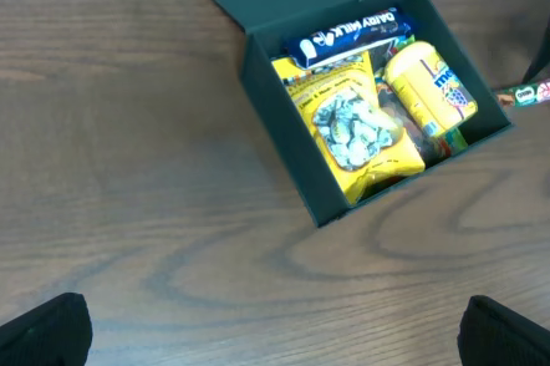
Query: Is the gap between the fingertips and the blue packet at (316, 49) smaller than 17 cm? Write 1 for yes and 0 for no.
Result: 0
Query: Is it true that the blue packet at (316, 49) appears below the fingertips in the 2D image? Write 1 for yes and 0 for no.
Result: 0
